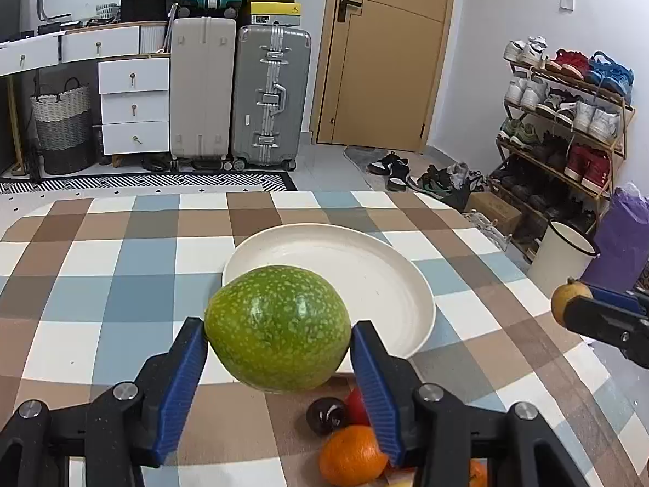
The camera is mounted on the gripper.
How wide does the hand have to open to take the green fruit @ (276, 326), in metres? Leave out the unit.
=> 0.046
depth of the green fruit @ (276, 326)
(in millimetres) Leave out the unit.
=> 103
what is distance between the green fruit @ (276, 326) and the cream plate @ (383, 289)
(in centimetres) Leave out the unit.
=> 25.5
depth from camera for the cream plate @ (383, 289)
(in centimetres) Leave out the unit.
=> 33.3
